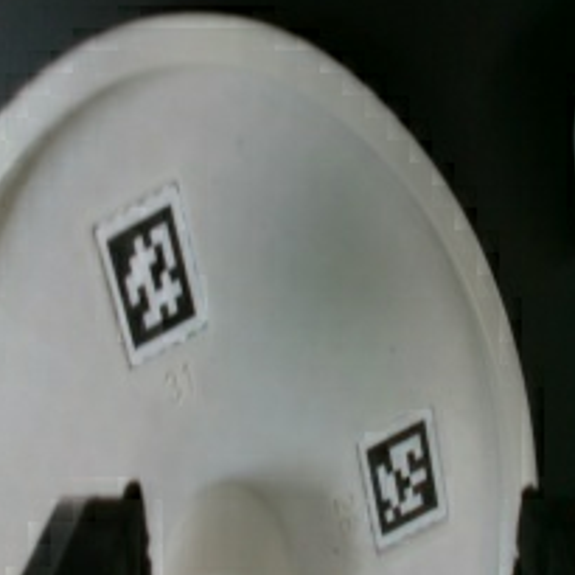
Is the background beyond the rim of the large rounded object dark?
Yes, it is dark.

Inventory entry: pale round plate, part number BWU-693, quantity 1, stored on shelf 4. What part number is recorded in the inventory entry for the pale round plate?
The recorded part number is BWU-693.

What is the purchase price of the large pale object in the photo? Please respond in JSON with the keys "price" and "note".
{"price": null, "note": "The price cannot be determined from the photo."}

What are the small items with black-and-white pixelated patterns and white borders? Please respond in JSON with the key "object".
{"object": "square fiducial marker stickers"}

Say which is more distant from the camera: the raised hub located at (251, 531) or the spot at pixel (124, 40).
the raised hub located at (251, 531)

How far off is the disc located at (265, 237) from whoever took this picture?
12.9 centimetres

